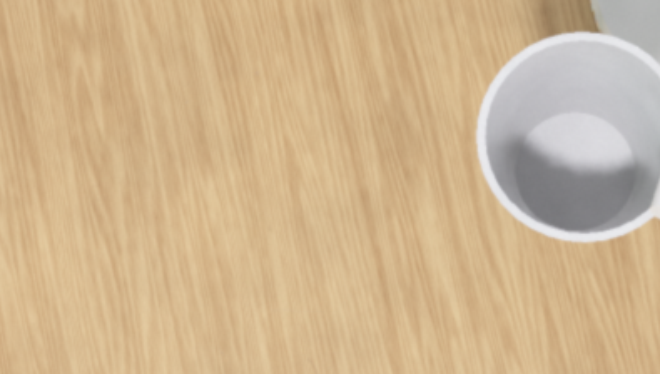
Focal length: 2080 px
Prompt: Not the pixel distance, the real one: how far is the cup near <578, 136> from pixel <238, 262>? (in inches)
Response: 10.8

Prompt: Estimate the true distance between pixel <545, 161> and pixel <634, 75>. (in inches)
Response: 3.0

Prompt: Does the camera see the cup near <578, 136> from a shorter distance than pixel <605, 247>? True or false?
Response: true

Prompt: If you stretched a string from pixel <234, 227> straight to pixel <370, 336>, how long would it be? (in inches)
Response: 3.5

